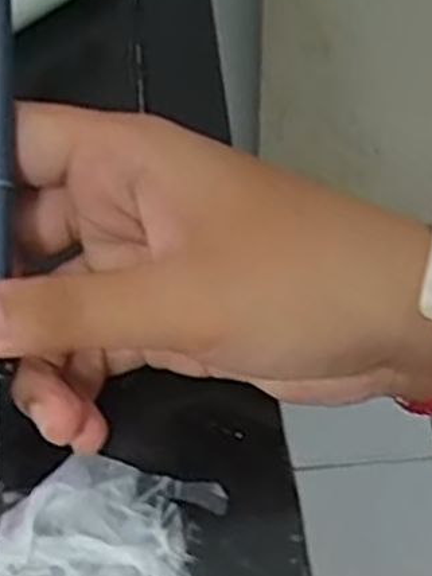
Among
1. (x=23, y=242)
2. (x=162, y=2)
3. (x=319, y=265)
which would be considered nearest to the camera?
(x=319, y=265)

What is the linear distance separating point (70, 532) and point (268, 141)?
1.003 meters

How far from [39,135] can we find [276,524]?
11.0cm

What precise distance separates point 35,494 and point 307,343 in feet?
0.259

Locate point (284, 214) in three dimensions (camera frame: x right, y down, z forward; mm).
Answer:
(16, -17, 215)

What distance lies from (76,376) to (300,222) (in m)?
0.067

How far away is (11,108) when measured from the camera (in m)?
0.224

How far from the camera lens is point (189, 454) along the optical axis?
0.232 meters

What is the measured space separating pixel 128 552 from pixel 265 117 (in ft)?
3.272

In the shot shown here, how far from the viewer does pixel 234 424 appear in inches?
9.50

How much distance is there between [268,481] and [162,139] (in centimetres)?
8.9

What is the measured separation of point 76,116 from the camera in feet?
0.727

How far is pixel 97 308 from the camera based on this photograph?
203 millimetres

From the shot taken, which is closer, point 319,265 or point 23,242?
point 319,265

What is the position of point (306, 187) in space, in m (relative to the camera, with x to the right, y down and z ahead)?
(0.022, -0.024, 0.224)

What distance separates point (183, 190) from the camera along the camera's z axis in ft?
0.706

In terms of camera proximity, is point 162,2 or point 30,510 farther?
point 162,2

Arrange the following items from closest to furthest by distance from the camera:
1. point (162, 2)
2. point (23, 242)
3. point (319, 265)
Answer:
point (319, 265)
point (23, 242)
point (162, 2)

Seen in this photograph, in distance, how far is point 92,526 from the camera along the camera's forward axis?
220mm

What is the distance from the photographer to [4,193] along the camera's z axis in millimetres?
217

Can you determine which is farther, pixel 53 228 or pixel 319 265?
pixel 53 228

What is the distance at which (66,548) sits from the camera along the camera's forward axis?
21.6 centimetres

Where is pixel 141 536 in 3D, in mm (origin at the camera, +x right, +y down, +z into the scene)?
(-18, 61, 218)
